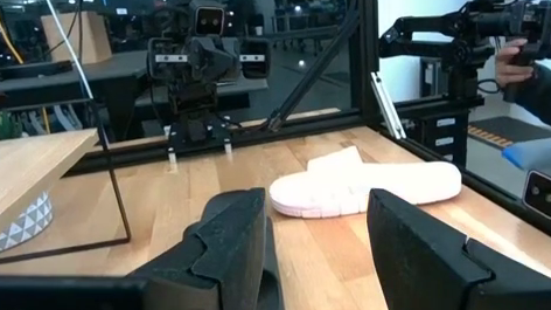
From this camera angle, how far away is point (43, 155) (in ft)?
1.144

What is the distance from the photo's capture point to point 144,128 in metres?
1.047

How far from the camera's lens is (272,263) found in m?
0.331

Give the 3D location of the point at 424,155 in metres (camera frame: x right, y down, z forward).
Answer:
(0.251, 0.000, 0.630)

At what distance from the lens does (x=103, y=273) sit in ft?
1.385

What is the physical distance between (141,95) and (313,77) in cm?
50.6

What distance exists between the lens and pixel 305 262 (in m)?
0.397

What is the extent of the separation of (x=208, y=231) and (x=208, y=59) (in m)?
0.492

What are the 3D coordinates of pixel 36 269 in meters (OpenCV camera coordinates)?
(-0.272, 0.130, 0.441)

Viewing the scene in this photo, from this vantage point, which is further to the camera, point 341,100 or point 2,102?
point 2,102

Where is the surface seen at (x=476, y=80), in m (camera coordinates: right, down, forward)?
(0.458, -0.170, 0.838)

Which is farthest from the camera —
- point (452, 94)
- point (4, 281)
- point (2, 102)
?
point (2, 102)

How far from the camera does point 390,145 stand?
692mm

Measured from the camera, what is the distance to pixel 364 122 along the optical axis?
810 millimetres

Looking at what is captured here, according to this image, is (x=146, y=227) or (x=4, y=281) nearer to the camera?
(x=4, y=281)

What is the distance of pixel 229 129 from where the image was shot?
2.558 ft

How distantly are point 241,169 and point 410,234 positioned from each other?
0.591 m

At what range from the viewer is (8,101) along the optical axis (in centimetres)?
97.8

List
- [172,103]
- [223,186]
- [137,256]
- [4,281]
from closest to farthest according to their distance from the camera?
1. [4,281]
2. [137,256]
3. [223,186]
4. [172,103]

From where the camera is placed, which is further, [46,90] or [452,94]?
[46,90]

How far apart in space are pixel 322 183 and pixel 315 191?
1.3 cm

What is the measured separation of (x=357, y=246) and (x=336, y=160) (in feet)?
0.405

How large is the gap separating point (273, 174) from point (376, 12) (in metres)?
0.394
